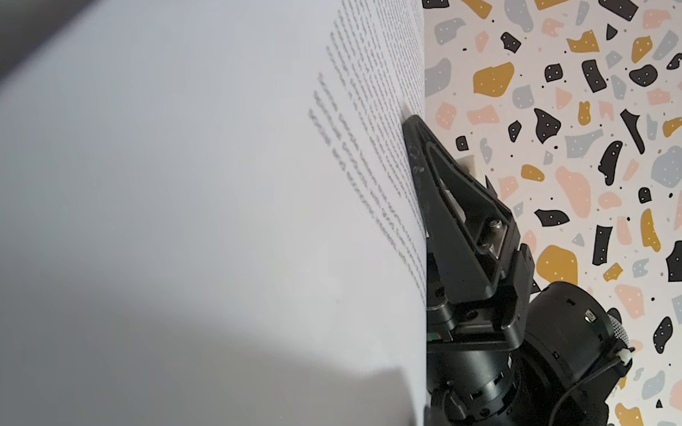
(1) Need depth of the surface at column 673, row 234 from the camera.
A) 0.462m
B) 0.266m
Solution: A
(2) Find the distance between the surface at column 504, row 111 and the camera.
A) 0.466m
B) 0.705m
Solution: A
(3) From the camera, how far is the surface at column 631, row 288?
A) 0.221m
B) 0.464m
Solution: B
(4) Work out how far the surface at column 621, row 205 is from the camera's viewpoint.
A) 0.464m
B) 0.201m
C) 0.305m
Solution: A
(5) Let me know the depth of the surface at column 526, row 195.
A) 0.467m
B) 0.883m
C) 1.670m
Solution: A
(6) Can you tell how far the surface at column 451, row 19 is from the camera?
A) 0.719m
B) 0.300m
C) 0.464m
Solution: C
